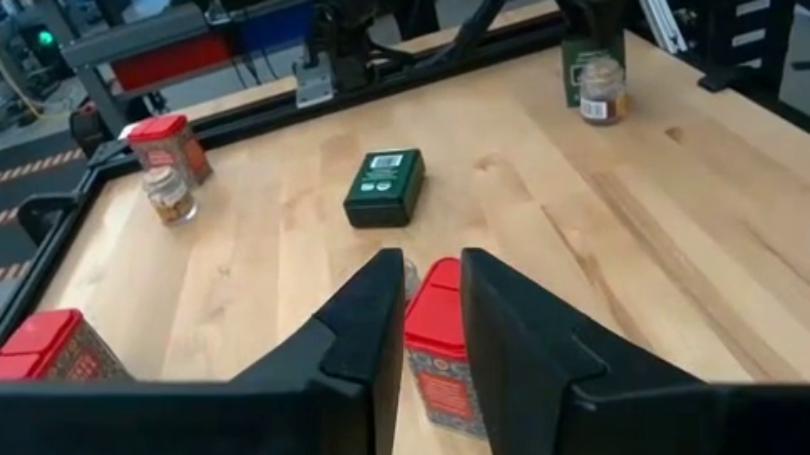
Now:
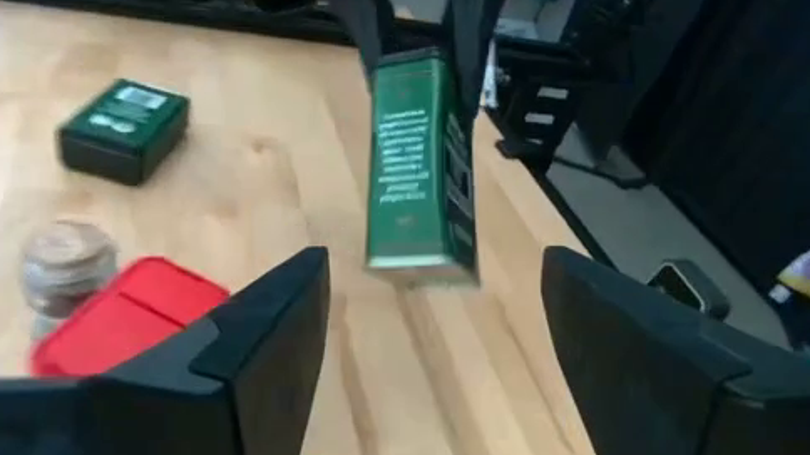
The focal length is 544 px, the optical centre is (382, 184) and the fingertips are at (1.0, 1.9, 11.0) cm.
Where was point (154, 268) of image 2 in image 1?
[446, 264]
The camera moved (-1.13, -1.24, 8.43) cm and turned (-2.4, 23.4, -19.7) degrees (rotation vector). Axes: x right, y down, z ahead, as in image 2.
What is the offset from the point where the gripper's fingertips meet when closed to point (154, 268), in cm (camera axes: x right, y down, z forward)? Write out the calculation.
Same point in image 1: (446, 264)
Lens distortion: small
With the camera's turn undone = (446, 264) rotated by (2.4, -23.4, 19.7) degrees = (195, 222)
Parallax in y = 222 - 268 = -46 px
Pixels from centre = 222 - 184 = 38 px
Depth = (focal length * move down - pixels from centre * move ahead) / parallax = (544 * (-1.24) - 38 * 8.43) / (-46) = (-674.56 - 320.34) / (-46) = -994.9 / (-46) = 21.6 cm
Right of the camera = (x - centre x) * depth / focal length = (154 - 382) * 21.6 / 544 = -9.1 cm
Down from the camera = (y - centre y) * depth / focal length = (268 - 184) * 21.6 / 544 = 3.3 cm
Offset = (right, down, depth) - fingertips = (-9.1, 3.3, 21.6) - (1.0, 1.9, 11.0) = (-10.1, 1.4, 10.6) cm
If I closed now, would that point be between the fingertips? no
